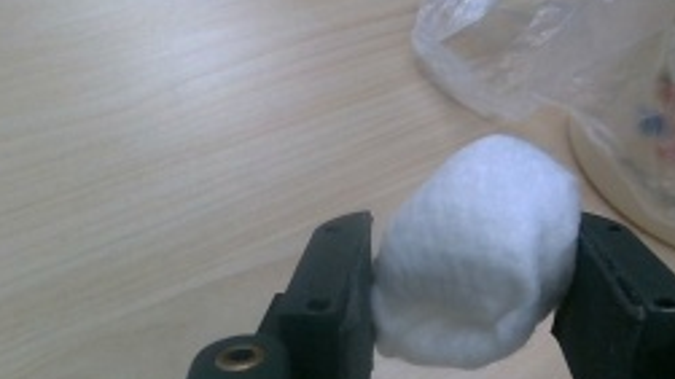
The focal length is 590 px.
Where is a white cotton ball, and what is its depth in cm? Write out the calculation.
Pixel: (480, 254)
Endpoints: (388, 224), (569, 287)
Size in the image = √((569 − 388)² + (287 − 224)²) = 192 px
Actual size ≈ 3.1 cm
Depth = focal length × actual size / size in the image = 590 × 3.1 / 192 = 9.5 cm
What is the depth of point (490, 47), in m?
0.30
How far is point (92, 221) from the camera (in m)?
0.21
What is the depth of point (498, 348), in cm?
9.2
